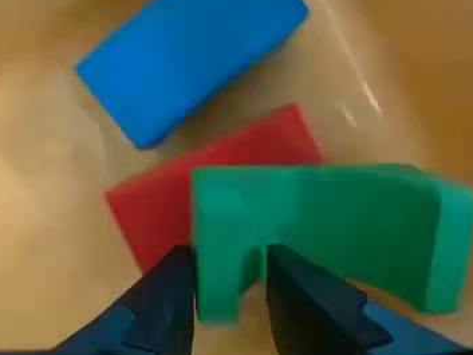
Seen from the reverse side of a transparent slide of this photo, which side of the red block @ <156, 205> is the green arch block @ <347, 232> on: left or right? left
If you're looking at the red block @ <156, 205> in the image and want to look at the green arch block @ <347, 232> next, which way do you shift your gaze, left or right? right
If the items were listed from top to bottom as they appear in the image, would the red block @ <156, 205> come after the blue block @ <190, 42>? yes
